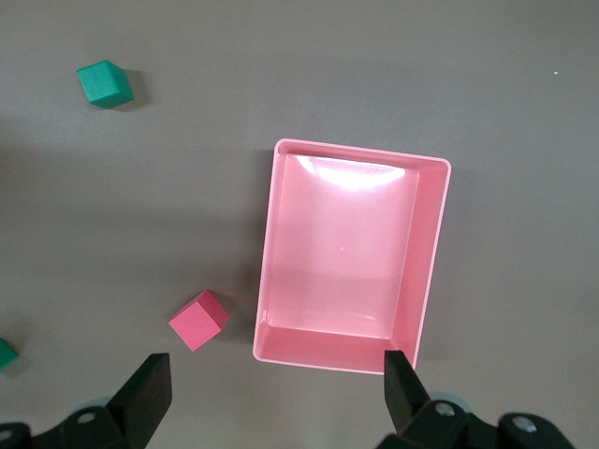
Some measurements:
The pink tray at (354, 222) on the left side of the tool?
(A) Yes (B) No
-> B
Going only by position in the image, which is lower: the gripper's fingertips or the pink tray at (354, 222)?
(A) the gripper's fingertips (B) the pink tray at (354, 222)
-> A
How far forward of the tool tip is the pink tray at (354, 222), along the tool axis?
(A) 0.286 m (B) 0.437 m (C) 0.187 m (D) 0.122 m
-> B
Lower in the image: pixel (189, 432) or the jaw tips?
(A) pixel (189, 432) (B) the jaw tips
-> A
